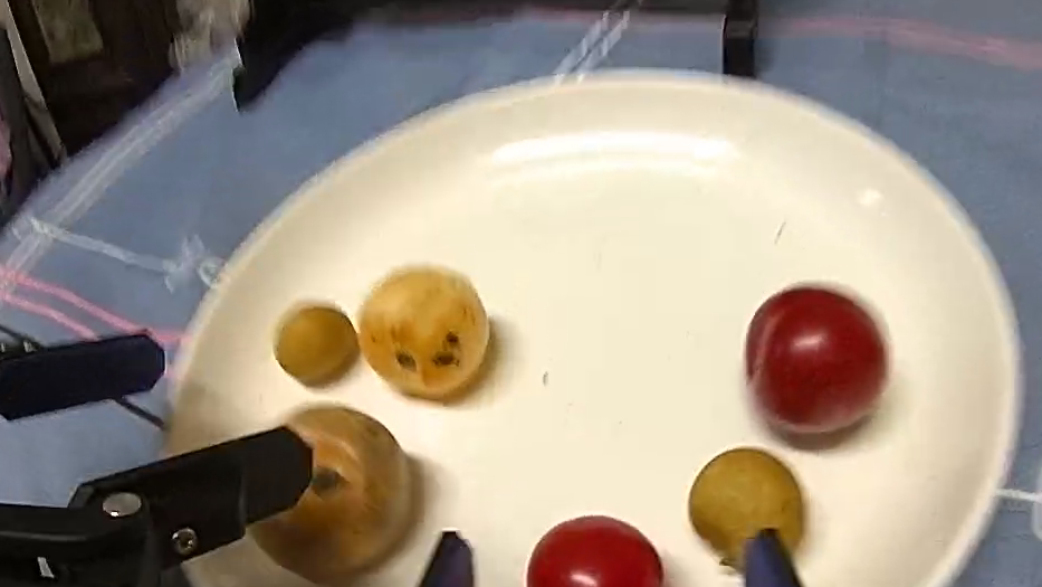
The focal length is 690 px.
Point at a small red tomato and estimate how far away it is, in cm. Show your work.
Position in the image: (593, 570)
Opposite edges: (526, 585), (663, 585)
Span in pixels = 663 - 526 = 137 px
Physical span ≈ 2.9 cm
Depth = focal length × physical span / span in pixels = 690 × 2.9 / 137 = 14.6 cm
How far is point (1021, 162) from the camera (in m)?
0.25
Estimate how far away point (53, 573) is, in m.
0.07
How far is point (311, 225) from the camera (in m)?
0.24
